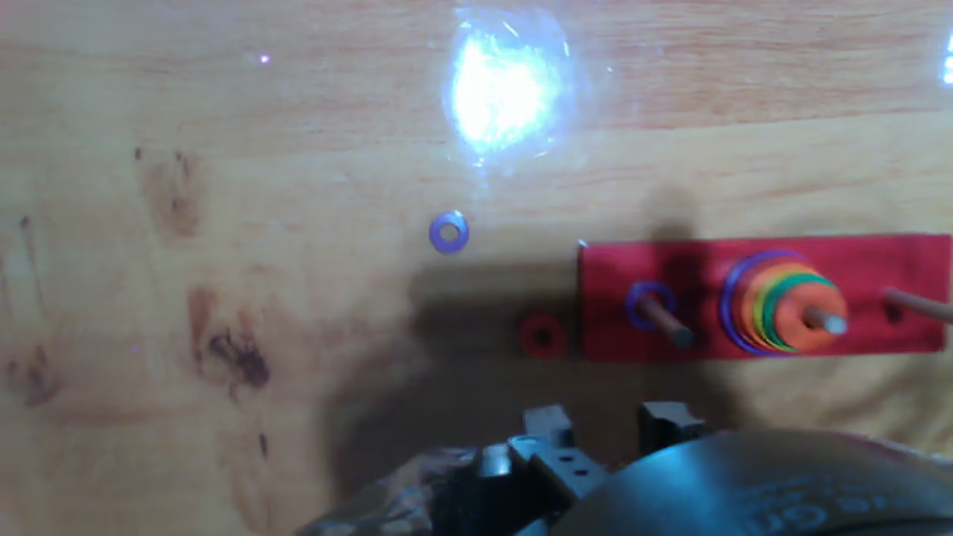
<question>What's the camera's distance to the small red block? I need it in millimeters.</question>
<answer>Approx. 339 millimetres.</answer>
<question>What depth would a depth sensor at the camera report for the wooden bench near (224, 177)? I need it in millimeters.</question>
<answer>Approx. 324 millimetres.</answer>
<question>Quick check: width of the small red block? I need it in millimeters.</question>
<answer>Approx. 23 millimetres.</answer>
<question>Checking: how far is the small red block near (542, 334) from the wooden bench? I need it in millimeters.</question>
<answer>Approx. 173 millimetres.</answer>
